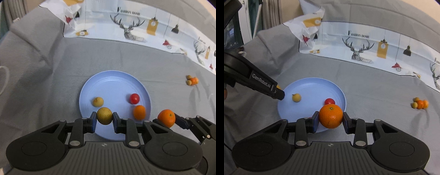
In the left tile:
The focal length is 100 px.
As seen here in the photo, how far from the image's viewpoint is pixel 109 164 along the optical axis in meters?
0.042

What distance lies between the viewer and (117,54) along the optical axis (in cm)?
36.6

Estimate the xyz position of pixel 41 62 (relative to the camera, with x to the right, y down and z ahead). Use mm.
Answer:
(-163, -70, 211)

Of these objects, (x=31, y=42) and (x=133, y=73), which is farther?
(x=133, y=73)

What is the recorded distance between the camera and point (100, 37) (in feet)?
1.336

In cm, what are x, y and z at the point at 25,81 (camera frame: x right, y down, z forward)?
(-16.8, -1.7, 16.2)

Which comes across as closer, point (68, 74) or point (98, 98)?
point (98, 98)

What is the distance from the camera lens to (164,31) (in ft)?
1.468

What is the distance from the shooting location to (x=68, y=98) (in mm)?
260

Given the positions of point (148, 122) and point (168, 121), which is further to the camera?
point (168, 121)

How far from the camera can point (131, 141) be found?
0.062 m

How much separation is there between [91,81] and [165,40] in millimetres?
531

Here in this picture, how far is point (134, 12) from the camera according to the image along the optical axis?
15.34 inches

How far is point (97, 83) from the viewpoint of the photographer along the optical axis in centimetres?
28.0

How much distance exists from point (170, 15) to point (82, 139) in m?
0.671

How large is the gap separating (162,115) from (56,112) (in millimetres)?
246

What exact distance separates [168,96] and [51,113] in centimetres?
37.4

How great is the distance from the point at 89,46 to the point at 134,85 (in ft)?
0.771

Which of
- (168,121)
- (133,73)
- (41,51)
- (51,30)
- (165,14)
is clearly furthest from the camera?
(165,14)

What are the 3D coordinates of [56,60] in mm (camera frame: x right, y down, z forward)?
(-170, -104, 310)

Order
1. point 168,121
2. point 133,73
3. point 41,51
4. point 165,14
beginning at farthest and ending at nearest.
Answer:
point 165,14, point 133,73, point 41,51, point 168,121

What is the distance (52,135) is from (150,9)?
618 millimetres

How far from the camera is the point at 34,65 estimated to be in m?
0.187
